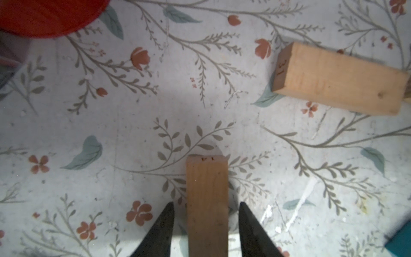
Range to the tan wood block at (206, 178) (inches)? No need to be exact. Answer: About 3 in from the camera.
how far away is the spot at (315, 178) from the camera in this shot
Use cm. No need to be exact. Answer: 10 cm from the camera.
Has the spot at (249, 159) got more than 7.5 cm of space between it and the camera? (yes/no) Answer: Yes.
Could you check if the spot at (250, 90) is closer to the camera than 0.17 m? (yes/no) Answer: Yes.
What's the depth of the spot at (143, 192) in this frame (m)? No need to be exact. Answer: Somewhere near 0.10 m.
